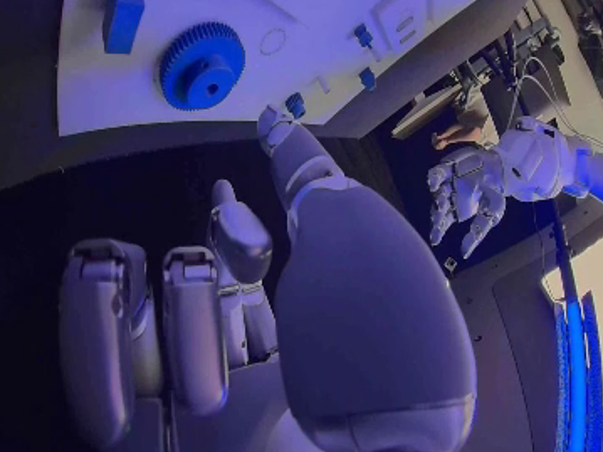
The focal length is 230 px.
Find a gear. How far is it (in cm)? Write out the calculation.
Location: (204, 66)
Opposite edges: (201, 24), (201, 110)
Size in the image = 110 - 24 = 86 px
Real size ≈ 4.7 cm
Distance = focal length · real size / size in the image = 230 · 4.7 / 86 = 12.6 cm
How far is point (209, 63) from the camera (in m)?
0.121
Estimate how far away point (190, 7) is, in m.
0.096
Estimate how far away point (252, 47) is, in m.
0.151
